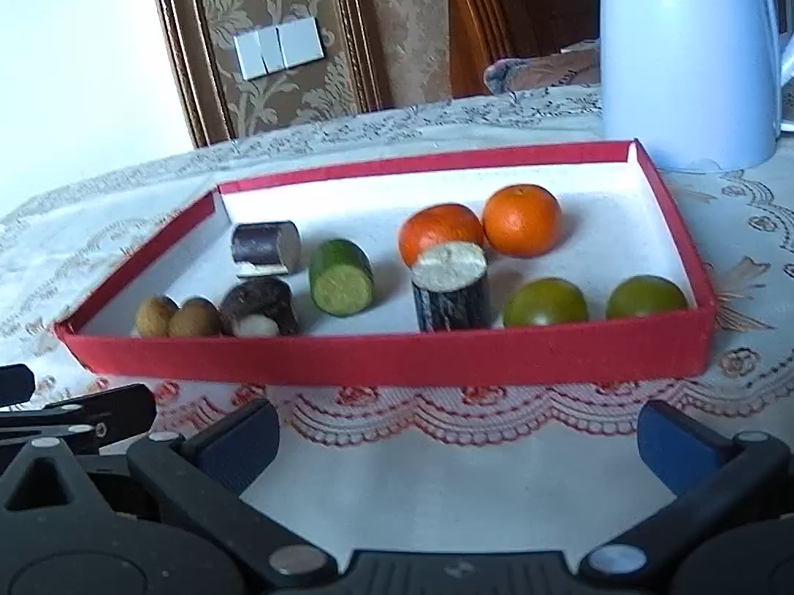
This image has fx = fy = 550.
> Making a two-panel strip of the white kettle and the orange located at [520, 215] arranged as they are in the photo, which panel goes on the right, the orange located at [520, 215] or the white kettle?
the white kettle
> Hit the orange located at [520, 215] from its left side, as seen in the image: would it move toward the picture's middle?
no
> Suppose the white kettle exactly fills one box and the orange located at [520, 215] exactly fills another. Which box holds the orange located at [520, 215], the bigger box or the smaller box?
the smaller box
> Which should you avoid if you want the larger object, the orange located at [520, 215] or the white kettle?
the orange
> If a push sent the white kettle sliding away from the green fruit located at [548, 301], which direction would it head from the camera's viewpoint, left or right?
right
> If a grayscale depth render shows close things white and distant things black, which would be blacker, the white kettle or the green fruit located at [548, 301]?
the white kettle
